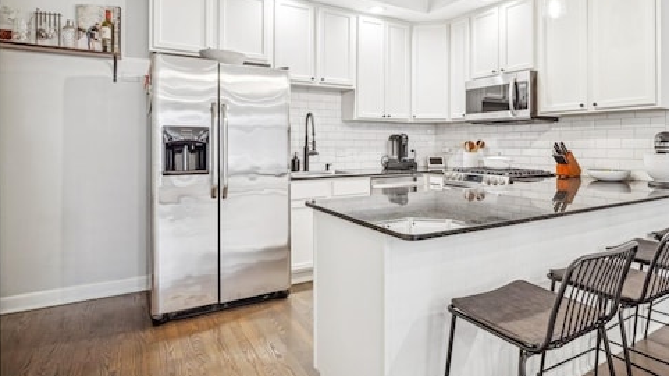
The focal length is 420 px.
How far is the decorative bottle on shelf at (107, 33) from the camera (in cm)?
318.6
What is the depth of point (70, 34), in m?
3.055
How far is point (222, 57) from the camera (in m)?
3.100
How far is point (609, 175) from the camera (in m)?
3.025
